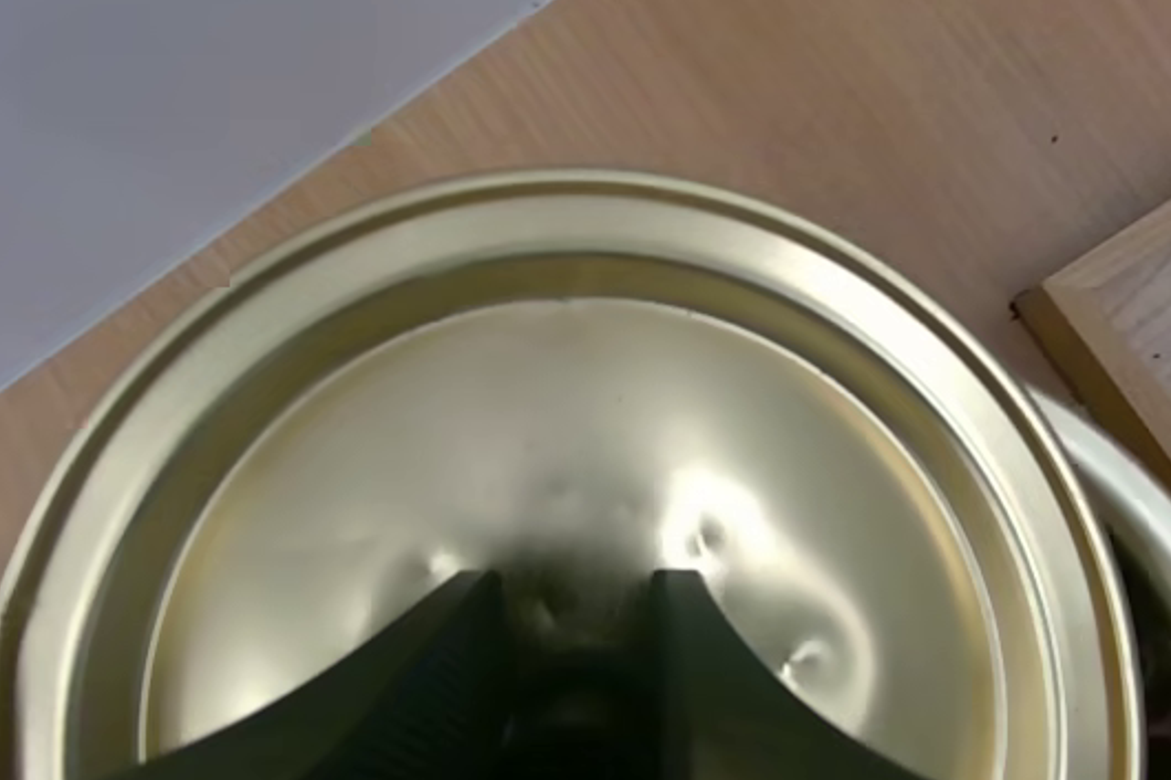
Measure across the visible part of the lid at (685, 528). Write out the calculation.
Physical size ≈ 15.8 cm
Edges: (60, 467), (1111, 571)
Apparent size = √((1111 − 60)² + (571 − 467)²) = 1056 px
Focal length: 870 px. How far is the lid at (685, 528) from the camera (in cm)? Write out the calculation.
Distance = focal length × physical size ÷ apparent size = 870 × 15.8 ÷ 1056 = 13.0 cm
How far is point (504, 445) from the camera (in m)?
0.141
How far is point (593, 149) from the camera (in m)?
0.247
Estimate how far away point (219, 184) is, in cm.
25.6
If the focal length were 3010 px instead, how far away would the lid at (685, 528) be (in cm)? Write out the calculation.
Distance = focal length × physical size ÷ apparent size = 3010 × 15.8 ÷ 1056 = 45.0 cm
